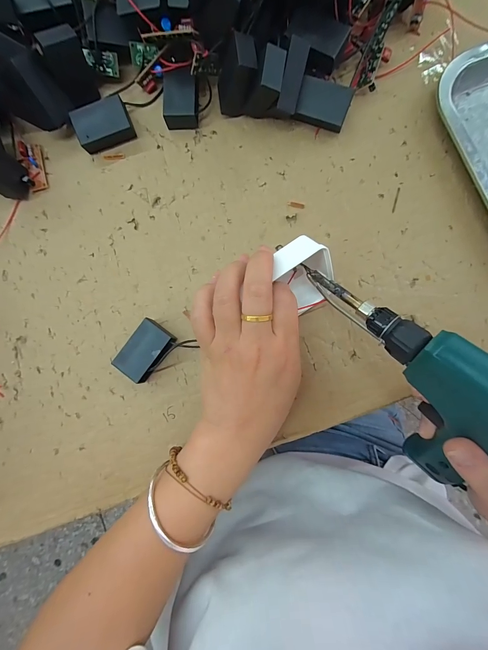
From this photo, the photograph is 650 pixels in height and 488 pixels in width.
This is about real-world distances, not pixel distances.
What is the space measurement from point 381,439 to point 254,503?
0.663 feet

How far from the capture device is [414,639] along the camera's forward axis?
13.9cm

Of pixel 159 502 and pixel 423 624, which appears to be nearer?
pixel 423 624

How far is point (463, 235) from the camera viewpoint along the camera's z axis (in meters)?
0.251

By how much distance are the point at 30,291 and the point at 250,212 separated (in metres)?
0.212

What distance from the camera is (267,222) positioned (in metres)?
0.260

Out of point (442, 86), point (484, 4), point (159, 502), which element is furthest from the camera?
point (484, 4)

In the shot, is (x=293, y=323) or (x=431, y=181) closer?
(x=293, y=323)

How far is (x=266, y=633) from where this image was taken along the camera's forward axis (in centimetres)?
14.9

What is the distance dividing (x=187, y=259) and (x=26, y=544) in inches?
53.57

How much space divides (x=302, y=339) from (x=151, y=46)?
0.966 ft

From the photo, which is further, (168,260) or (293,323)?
(168,260)

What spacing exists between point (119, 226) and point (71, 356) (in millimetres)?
124

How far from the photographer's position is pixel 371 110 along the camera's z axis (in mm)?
266

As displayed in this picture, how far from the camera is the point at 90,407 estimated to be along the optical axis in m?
0.250

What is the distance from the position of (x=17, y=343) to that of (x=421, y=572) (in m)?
0.339

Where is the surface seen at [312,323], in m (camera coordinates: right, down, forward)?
(0.059, -0.002, 0.249)

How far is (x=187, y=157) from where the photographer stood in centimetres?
26.7

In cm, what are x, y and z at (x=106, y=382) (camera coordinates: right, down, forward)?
(-12.0, 5.0, 25.1)

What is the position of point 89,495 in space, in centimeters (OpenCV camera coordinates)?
(-13.0, 14.3, 24.2)

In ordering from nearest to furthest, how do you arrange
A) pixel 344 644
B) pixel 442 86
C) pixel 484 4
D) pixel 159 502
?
pixel 344 644 < pixel 159 502 < pixel 442 86 < pixel 484 4

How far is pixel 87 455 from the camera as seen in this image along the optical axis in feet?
0.805

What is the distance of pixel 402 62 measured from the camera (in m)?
0.266
